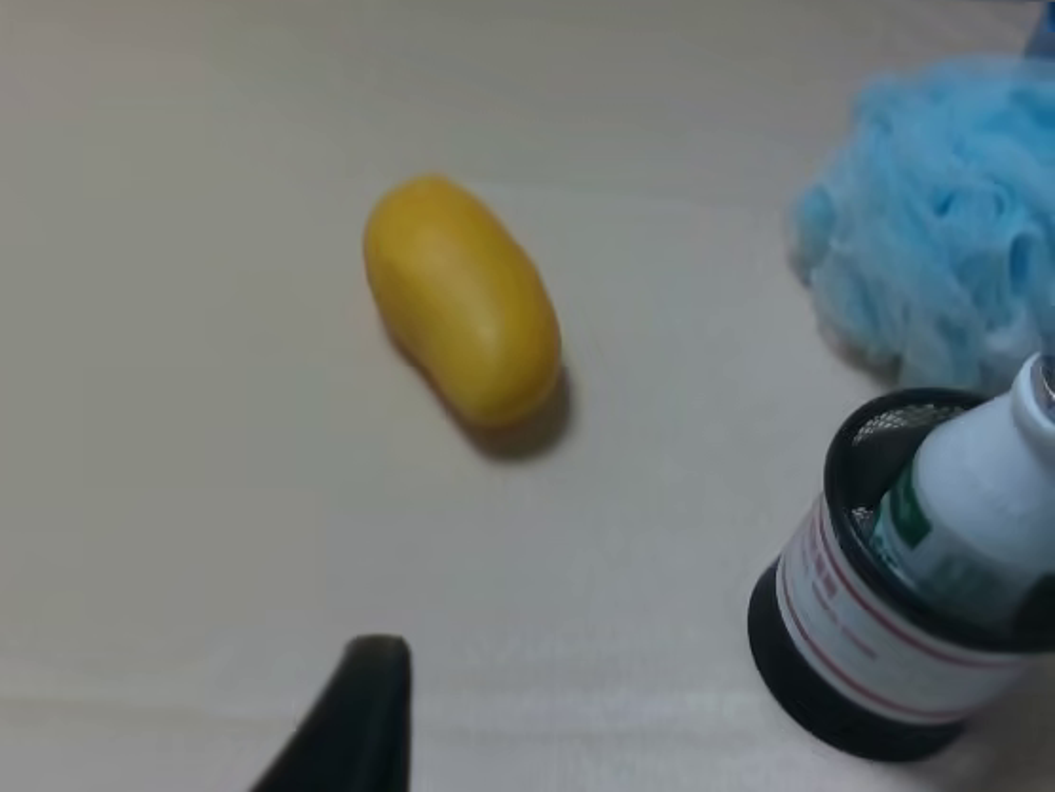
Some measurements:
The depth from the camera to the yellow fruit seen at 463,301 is 0.425 m.
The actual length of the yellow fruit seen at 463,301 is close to 0.105 m.
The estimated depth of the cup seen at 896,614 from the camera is 0.325 m.
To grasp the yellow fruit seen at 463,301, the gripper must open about 0.062 m.
